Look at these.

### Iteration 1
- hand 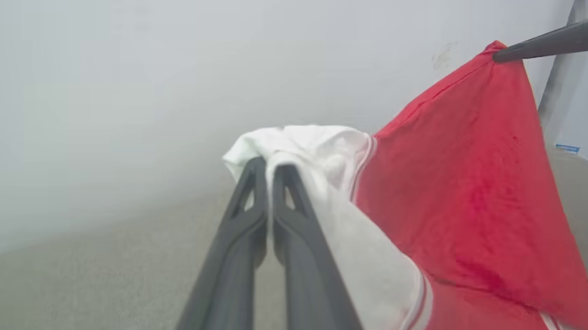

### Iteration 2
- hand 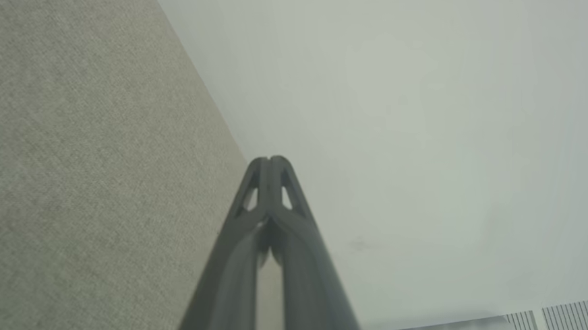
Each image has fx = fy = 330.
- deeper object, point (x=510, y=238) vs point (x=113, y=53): Point (x=510, y=238)
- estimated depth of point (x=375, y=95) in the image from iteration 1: 803 mm
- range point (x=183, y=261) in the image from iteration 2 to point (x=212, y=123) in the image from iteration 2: 173 mm
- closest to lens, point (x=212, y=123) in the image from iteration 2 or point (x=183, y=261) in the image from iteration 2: Point (x=183, y=261) in the image from iteration 2
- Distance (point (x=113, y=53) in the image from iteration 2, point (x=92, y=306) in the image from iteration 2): 176 mm
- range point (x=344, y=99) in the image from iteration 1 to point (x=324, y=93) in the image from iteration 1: 60 mm
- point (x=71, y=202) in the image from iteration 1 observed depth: 642 mm
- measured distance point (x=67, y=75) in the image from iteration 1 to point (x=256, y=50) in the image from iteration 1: 336 mm
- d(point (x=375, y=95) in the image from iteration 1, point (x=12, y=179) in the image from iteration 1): 774 mm
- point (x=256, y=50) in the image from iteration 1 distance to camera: 640 mm
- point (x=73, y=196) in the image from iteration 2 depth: 180 mm
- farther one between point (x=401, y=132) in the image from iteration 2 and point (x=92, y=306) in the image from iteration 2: Point (x=401, y=132) in the image from iteration 2
